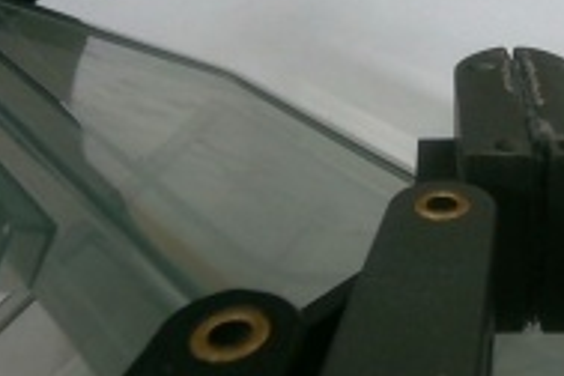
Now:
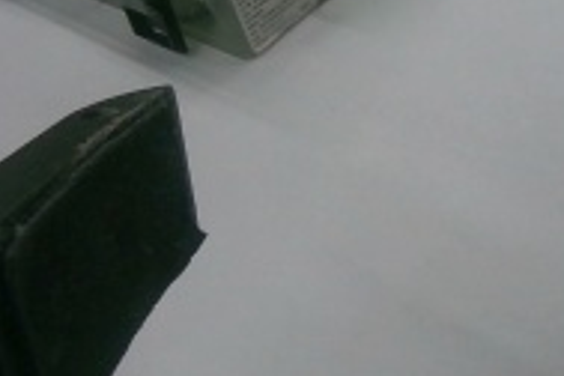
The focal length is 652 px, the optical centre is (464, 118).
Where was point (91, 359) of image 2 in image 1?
on the gripper
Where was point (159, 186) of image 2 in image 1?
on the gripper
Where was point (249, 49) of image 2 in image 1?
out of view
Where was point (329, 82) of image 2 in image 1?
out of view
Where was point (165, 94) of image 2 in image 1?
on the gripper
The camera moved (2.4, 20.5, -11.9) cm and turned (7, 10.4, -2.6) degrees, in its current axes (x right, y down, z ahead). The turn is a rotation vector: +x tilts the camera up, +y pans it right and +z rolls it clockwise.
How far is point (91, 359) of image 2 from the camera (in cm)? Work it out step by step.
In image 1: it moves with the camera, so can't triangulate
Estimated depth ≈ 6.8 cm
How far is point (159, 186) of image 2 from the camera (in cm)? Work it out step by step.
In image 1: it moves with the camera, so can't triangulate
Estimated depth ≈ 8.2 cm
